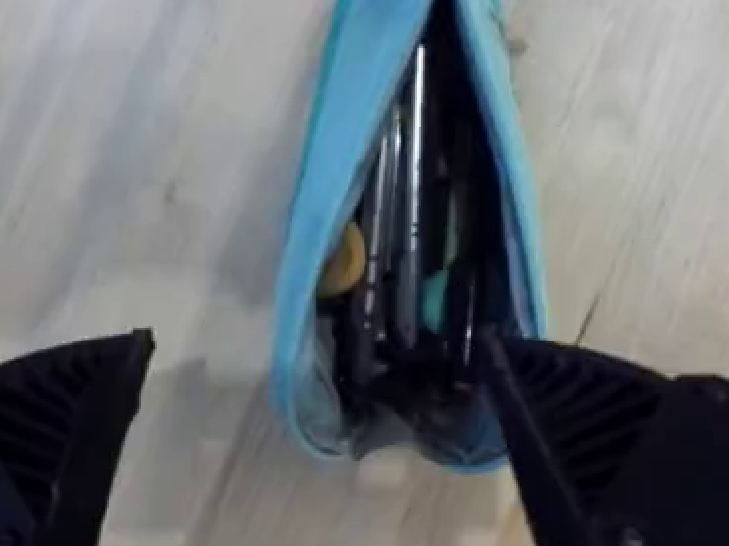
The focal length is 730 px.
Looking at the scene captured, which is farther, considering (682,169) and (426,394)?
(682,169)

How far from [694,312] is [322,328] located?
0.182m

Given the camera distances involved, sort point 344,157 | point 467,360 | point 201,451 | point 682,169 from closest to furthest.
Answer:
point 344,157 → point 467,360 → point 201,451 → point 682,169

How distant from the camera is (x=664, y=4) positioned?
1.205 ft

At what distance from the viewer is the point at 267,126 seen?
349mm

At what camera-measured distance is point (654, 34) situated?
36.6cm

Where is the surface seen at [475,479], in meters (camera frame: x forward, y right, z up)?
(0.354, 0.053, -0.100)

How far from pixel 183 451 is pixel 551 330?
7.34 inches

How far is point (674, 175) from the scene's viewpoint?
366 millimetres

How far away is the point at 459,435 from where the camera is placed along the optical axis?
0.992ft

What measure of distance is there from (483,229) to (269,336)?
0.368 feet

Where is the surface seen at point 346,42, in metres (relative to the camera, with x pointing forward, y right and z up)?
(0.320, -0.008, 0.101)

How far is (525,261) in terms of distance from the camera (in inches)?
10.39

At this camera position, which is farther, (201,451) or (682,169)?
(682,169)

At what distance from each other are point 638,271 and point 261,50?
21.1 centimetres

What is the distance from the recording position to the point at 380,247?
1.042 ft

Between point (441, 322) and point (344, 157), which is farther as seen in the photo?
point (441, 322)

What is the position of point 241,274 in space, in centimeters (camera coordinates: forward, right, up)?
(34.6, -5.9, -0.1)

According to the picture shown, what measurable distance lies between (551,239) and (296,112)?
137 mm

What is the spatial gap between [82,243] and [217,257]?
0.065 m

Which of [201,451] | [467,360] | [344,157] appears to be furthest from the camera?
[201,451]

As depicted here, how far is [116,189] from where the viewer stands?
343mm

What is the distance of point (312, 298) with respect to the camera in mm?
255
